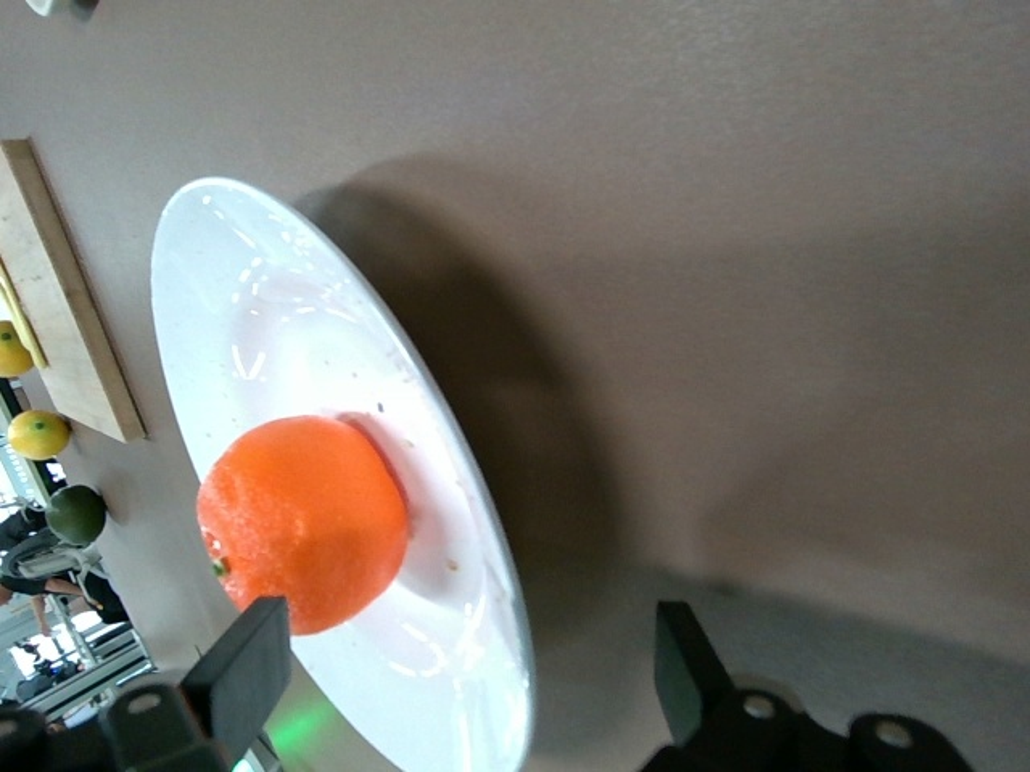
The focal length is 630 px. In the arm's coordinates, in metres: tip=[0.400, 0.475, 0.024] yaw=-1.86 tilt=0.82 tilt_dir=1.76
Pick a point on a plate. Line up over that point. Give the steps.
Plate: at (274, 330)
Going straight down, the gripper lands at: (547, 561)
Offset right in the picture: about -0.125 m
Offset up in the picture: about 0.043 m
Picture right, in the arm's axes = (cos(yaw), sin(yaw)) = (cos(-1.86), sin(-1.86)) = (-0.285, -0.958)
Picture up, in the arm's axes = (-sin(yaw), cos(yaw)) = (0.958, -0.285)
Move = offset right * picture right + offset up * picture up = -0.125 * (-0.285, -0.958) + 0.043 * (0.958, -0.285) = (0.077, 0.107) m
Target = tip + move = (0.400, 0.475) + (0.077, 0.107) = (0.477, 0.582) m
Length of the move = sqrt(0.077^2 + 0.107^2) = 0.132 m
Lined up already (within 0.02 m)? 0.132 >= 0.02, so no
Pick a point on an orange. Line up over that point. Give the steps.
Orange: at (301, 513)
Going straight down, the gripper lands at: (547, 561)
Offset right in the picture: about -0.061 m
Offset up in the picture: about 0.009 m
Picture right, in the arm's axes = (cos(yaw), sin(yaw)) = (cos(-1.86), sin(-1.86)) = (-0.285, -0.958)
Picture up, in the arm's axes = (-sin(yaw), cos(yaw)) = (0.958, -0.285)
Move = offset right * picture right + offset up * picture up = -0.061 * (-0.285, -0.958) + 0.009 * (0.958, -0.285) = (0.026, 0.056) m
Target = tip + move = (0.400, 0.475) + (0.026, 0.056) = (0.426, 0.531) m
Length of the move = sqrt(0.026^2 + 0.056^2) = 0.062 m
Lined up already (within 0.02 m)? 0.062 >= 0.02, so no
